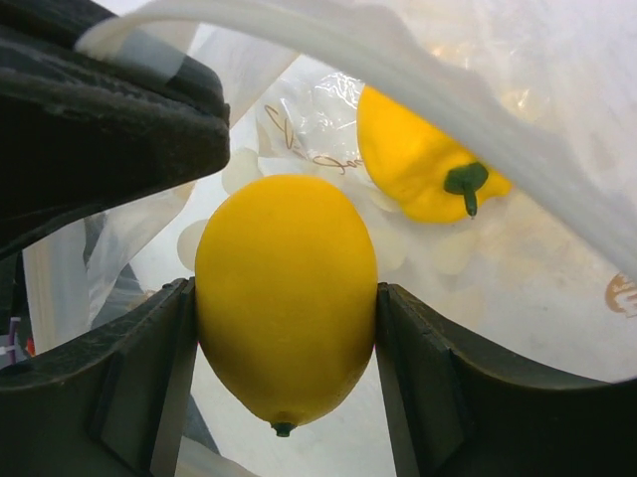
If you subtract the horizontal image position of the yellow bell pepper seen at (429, 174) from that of the yellow round fruit seen at (285, 253), measured from the left edge, is the result positive?
No
Where would you grab the yellow bell pepper seen at (429, 174), its right or left side, to pull it out toward the nearest side edge of the image?
Right
If this image were a map with north pointing up, which of the yellow round fruit seen at (285, 253) or the yellow bell pepper seen at (429, 174) would lie further north?
The yellow bell pepper
